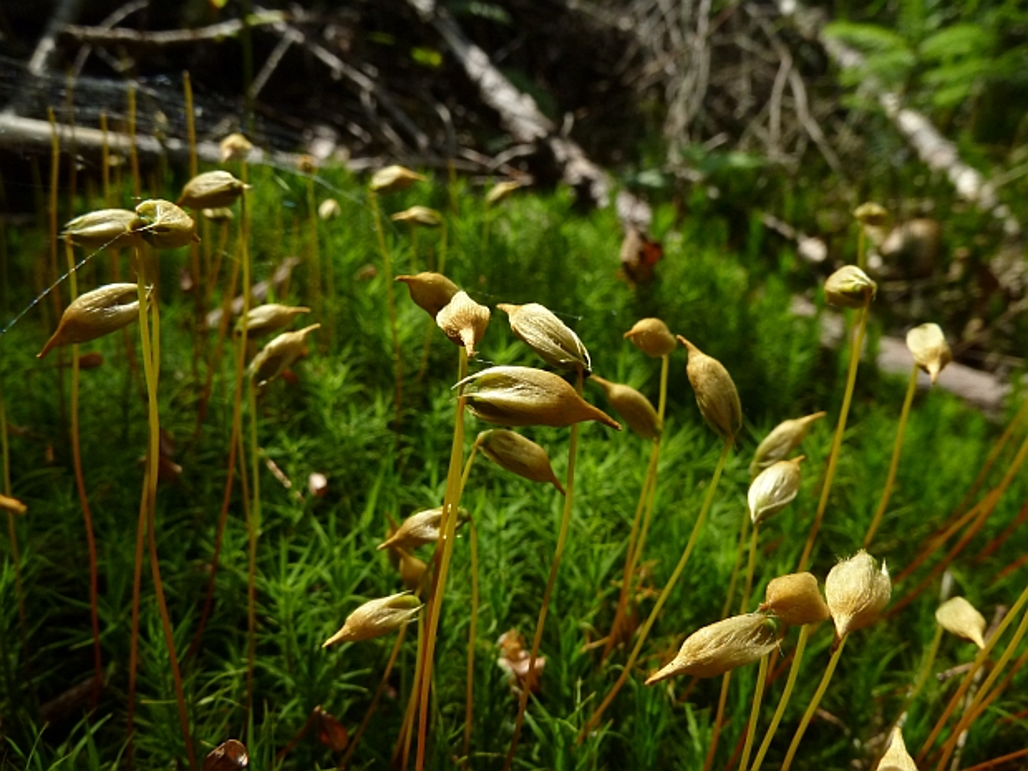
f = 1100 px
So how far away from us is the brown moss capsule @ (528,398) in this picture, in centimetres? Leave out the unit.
5.6
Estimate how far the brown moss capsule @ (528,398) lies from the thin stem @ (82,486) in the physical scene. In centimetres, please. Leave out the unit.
3.6
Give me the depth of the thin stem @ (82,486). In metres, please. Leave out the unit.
0.075
